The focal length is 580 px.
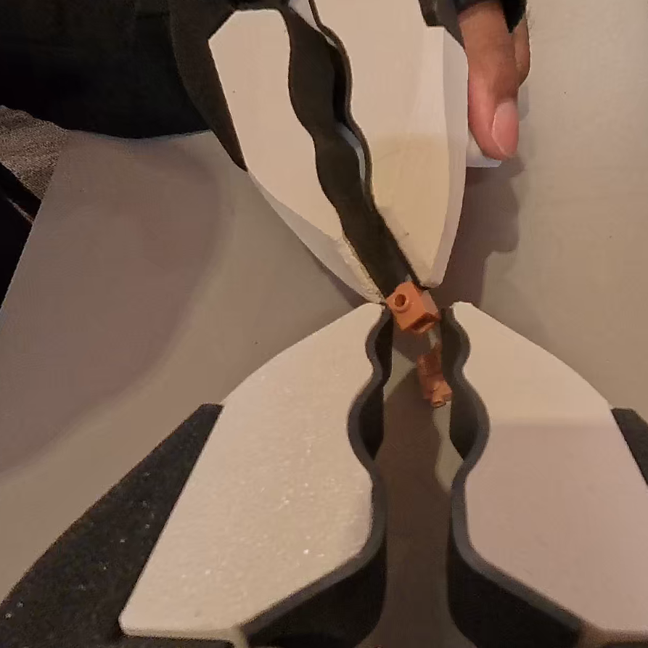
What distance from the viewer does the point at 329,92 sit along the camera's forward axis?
165 mm

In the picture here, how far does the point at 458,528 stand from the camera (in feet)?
0.235

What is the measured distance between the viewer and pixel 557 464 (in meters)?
0.079

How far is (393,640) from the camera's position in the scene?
16.1cm

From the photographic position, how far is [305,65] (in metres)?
0.159

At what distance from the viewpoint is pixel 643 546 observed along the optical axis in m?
0.066

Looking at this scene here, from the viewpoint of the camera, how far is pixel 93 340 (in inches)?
10.60

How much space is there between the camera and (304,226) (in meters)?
0.153

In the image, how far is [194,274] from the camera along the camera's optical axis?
266 mm

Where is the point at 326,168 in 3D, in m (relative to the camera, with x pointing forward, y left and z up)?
(0.150, -0.003, 0.039)
